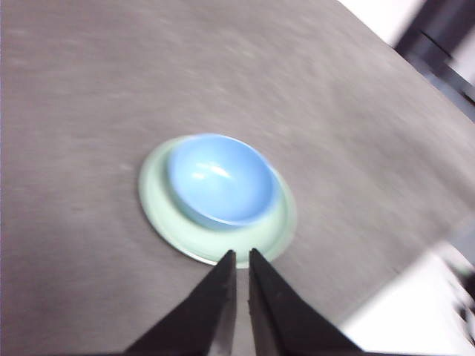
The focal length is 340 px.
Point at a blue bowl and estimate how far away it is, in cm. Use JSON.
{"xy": [225, 185], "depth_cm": 46.6}
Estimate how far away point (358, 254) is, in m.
0.48
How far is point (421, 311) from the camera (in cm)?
46.1
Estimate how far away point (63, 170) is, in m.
0.41
